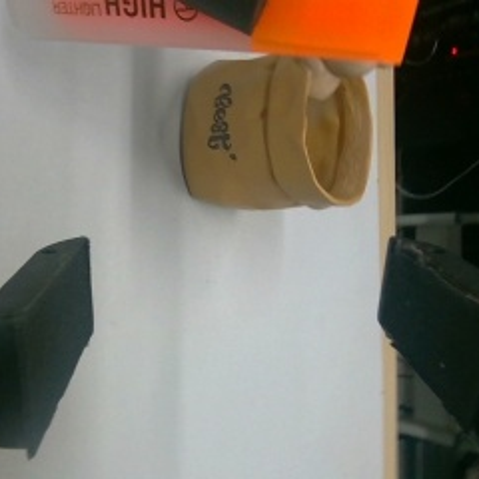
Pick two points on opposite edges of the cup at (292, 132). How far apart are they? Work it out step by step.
Physical size ≈ 9.8 cm
Endpoints: (180, 132), (370, 132)
Apparent size = 370 − 180 = 190 px
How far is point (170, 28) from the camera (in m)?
0.12
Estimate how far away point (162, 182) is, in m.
0.22
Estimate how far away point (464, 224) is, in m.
1.40
